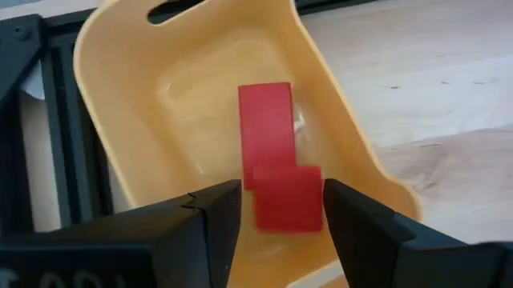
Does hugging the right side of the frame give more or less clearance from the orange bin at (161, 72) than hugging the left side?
more
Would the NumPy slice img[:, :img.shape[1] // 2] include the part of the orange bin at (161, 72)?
yes
